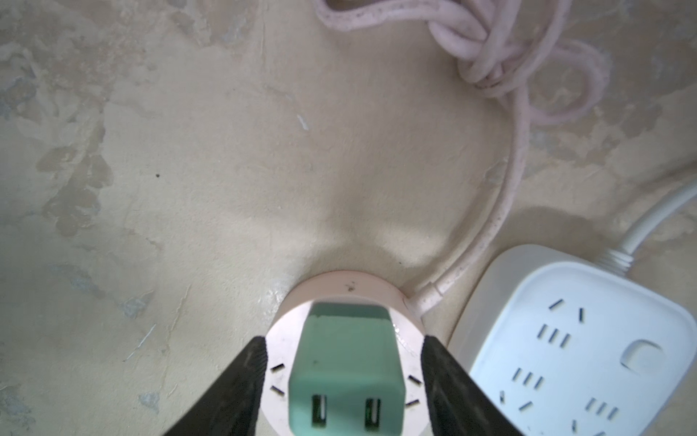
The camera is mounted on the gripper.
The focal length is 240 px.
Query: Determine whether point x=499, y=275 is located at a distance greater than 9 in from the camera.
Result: No
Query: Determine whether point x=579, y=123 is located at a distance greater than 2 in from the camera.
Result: Yes
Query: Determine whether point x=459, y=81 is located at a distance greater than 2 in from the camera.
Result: Yes
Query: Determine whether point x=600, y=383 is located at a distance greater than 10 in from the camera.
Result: No
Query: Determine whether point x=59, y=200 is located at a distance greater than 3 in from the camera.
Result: Yes
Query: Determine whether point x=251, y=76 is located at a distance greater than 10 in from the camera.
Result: No
